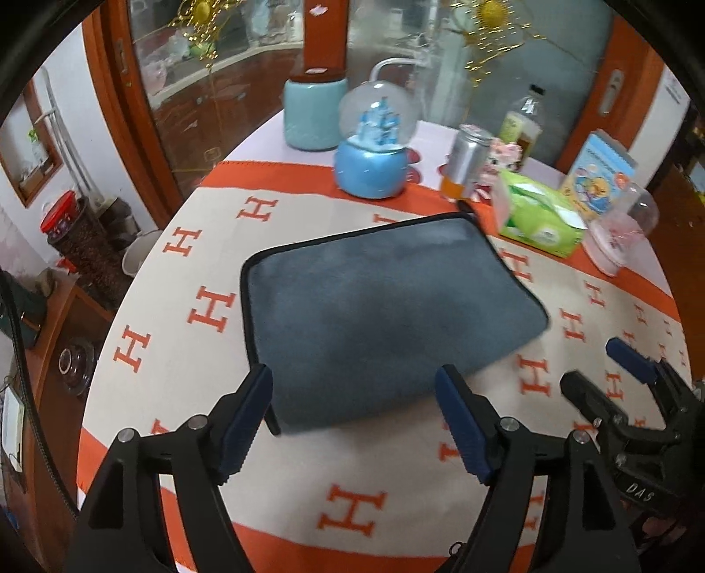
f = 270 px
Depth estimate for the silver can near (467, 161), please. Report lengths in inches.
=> It's roughly 11.9 inches from the lens.
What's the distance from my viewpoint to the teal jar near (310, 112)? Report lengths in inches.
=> Roughly 13.5 inches from the viewpoint.
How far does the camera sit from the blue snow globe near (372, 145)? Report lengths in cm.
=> Looks like 29.1 centimetres.
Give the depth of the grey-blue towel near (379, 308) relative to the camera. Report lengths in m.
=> Its depth is about 0.250 metres.
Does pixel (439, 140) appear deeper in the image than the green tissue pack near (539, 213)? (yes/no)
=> yes
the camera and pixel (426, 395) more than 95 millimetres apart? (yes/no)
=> yes
